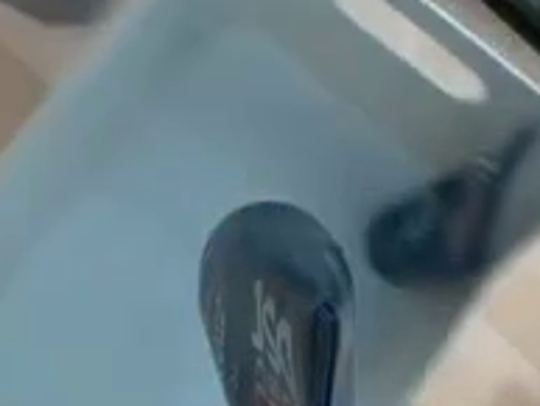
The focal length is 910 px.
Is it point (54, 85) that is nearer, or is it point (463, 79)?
point (463, 79)

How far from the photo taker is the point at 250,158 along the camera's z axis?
0.343m

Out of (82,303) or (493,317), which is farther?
(493,317)

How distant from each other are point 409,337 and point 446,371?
0.021m

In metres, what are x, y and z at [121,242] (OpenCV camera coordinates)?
(-0.054, 0.014, 0.330)

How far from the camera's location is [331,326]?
113mm

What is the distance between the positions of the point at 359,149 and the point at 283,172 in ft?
0.098

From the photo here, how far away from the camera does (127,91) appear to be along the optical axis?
328 mm

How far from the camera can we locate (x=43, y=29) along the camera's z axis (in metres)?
0.344

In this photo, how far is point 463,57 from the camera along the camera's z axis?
29.1 cm

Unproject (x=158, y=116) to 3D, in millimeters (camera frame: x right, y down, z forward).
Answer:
(-41, -31, 340)

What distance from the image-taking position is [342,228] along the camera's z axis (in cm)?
34.4

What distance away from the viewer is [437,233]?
28.7 cm

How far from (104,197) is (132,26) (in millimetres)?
83

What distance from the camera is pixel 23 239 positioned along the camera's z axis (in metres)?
0.319

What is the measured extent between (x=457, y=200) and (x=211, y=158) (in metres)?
0.101

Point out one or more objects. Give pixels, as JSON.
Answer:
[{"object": "dark grey tube", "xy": [275, 329]}]
